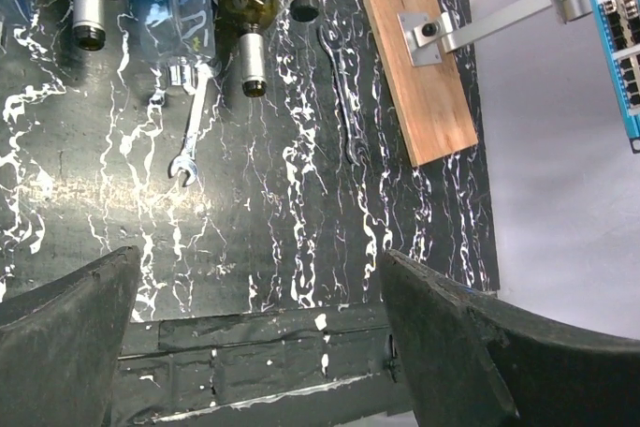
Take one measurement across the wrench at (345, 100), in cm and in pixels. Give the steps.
True size ≈ 18.6 cm
Endpoints: (328, 27), (355, 143)
Size in pixels = √((355 - 328)² + (143 - 27)²) = 119 px
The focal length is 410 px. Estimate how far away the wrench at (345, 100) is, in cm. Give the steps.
Distance from the camera = focal length · true size / size in pixels = 410 · 18.6 / 119 = 64.1 cm
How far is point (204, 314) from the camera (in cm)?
45.5
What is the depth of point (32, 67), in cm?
38.8
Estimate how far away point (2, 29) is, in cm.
33.3
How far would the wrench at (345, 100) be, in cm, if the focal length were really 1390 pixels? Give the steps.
Distance from the camera = focal length · true size / size in pixels = 1390 · 18.6 / 119 = 217.3 cm
